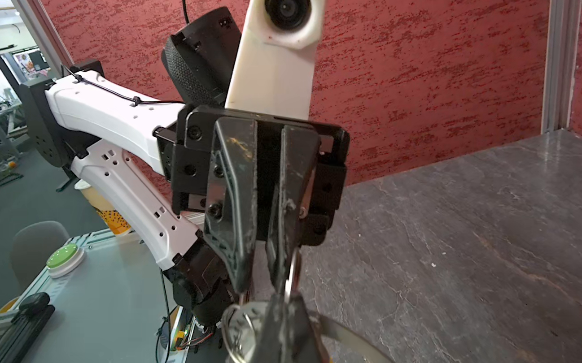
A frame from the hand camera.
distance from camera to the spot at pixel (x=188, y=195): 18 cm
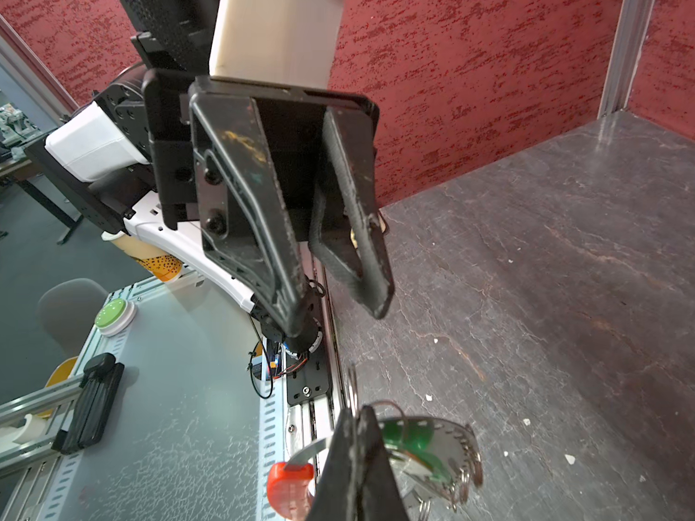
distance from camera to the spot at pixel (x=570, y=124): 72 cm
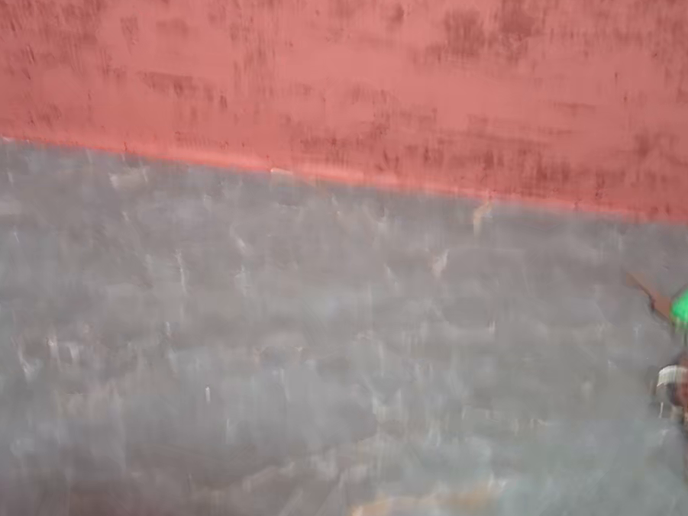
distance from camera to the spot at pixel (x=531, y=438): 30 cm
